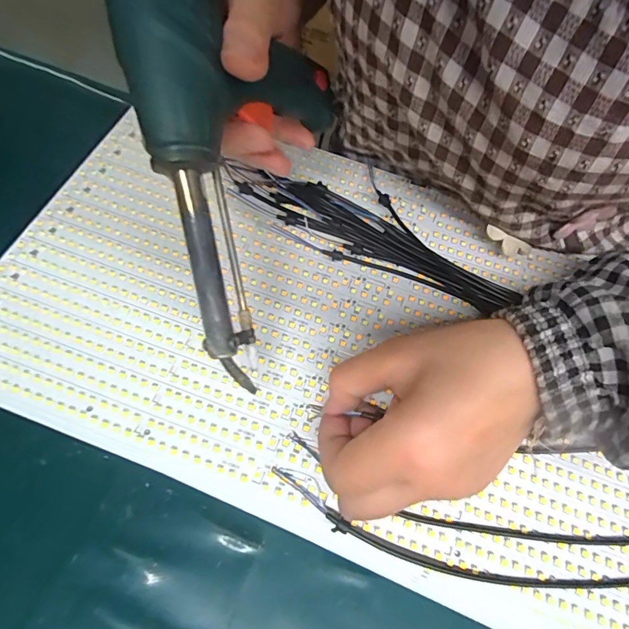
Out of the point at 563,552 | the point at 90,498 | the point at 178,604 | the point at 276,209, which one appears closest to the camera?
the point at 563,552

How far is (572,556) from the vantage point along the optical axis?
0.651 feet

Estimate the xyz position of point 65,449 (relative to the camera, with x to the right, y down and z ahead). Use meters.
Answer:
(-0.143, 0.081, 0.277)

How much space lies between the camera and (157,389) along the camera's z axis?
0.849 ft

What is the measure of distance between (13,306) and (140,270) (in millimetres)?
72

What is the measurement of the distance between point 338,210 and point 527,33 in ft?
0.488

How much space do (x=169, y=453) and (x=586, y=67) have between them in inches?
10.41

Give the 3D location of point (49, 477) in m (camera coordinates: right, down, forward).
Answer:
(-0.150, 0.095, 0.272)

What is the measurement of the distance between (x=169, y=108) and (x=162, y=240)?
0.120 meters

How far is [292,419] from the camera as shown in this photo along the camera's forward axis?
0.245 m

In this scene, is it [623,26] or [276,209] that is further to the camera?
[276,209]

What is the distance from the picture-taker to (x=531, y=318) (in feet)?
0.604

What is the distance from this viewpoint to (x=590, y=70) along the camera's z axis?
0.156 metres

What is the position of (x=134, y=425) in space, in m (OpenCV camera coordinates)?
(-0.096, 0.062, 0.251)

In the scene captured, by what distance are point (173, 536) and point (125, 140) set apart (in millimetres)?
267

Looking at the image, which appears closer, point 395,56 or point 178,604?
point 395,56

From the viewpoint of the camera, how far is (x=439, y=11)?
0.186m

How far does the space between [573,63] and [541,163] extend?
0.041 metres

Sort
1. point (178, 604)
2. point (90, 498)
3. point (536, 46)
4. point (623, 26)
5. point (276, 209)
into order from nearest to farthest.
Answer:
point (623, 26) → point (536, 46) → point (178, 604) → point (90, 498) → point (276, 209)

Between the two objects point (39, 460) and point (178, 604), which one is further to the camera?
point (39, 460)

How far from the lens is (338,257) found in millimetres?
281

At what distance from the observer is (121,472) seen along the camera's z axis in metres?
0.270

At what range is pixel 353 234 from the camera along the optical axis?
0.284 metres
